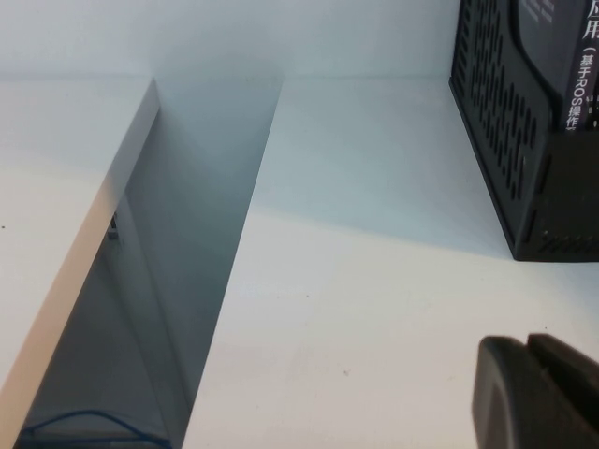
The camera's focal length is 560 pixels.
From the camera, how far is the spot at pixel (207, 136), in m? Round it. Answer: 0.64 m.
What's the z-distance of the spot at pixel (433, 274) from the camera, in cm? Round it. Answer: 36 cm.
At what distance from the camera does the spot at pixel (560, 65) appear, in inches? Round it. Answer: 13 in.
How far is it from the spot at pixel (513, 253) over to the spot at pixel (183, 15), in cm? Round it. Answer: 39 cm.
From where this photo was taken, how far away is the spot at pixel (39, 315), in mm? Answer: 353 mm.
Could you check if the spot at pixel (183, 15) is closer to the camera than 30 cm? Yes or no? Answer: No.
